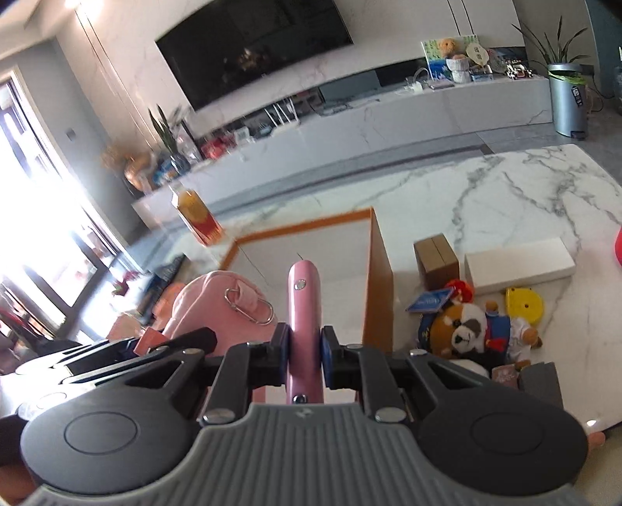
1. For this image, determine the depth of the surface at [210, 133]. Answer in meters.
2.09 metres
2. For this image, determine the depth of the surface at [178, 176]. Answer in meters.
2.14 metres
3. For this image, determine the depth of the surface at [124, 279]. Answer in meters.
0.82 metres
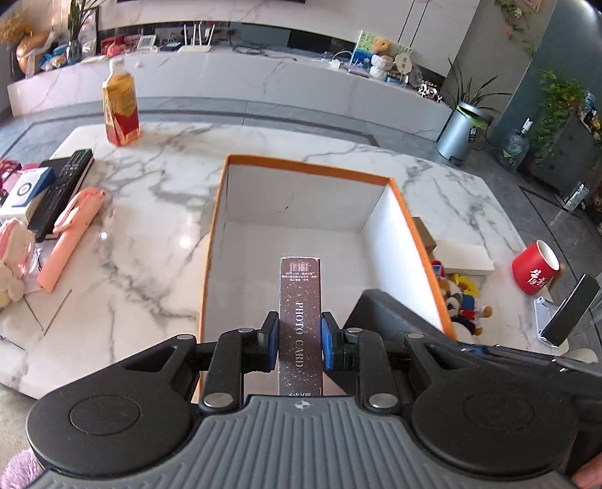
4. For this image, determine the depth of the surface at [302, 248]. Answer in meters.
0.40 metres
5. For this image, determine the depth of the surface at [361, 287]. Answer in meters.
0.38 metres
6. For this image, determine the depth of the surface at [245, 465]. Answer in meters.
0.04 metres
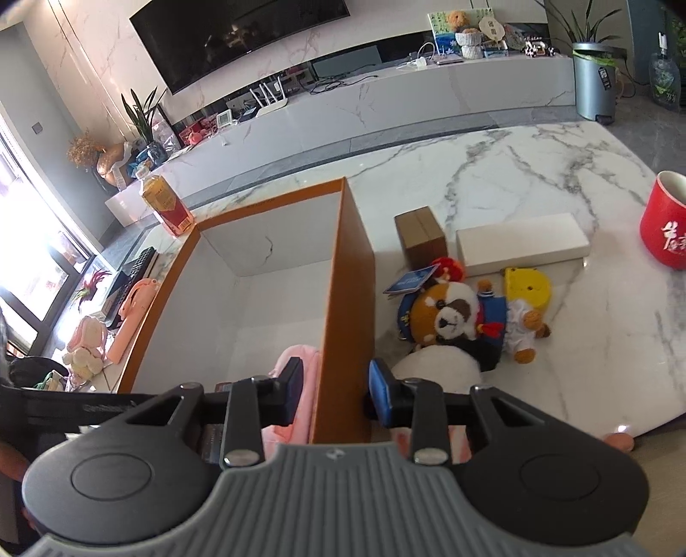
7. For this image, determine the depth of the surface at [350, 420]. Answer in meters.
0.22 metres
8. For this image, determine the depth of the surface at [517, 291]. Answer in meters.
0.28 metres
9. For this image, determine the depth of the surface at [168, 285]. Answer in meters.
0.34 metres
